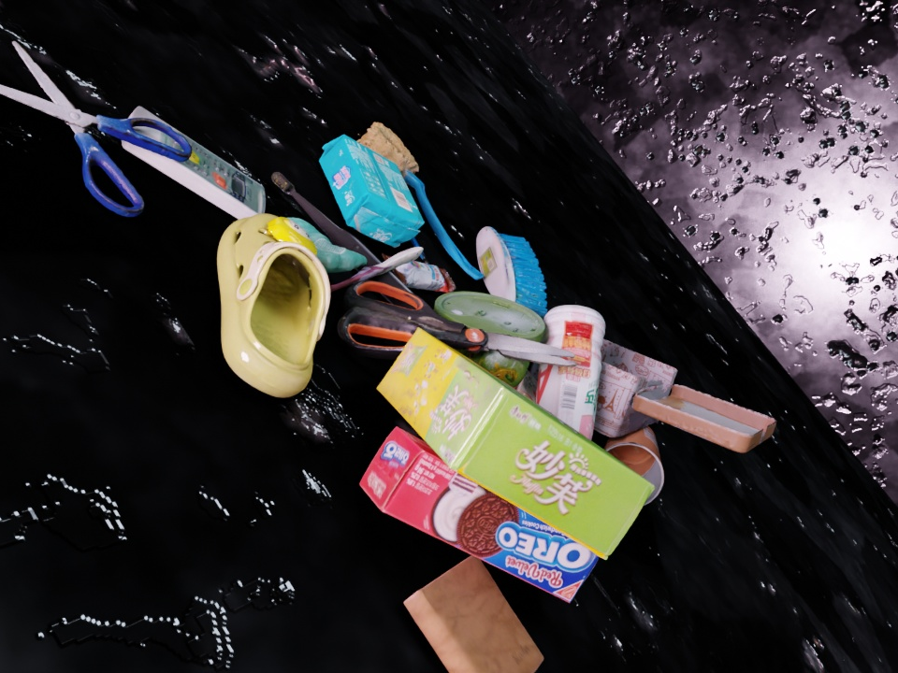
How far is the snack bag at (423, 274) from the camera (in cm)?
96.3
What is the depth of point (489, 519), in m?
0.66
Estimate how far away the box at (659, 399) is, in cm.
100.0
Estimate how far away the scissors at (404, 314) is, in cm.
81.3
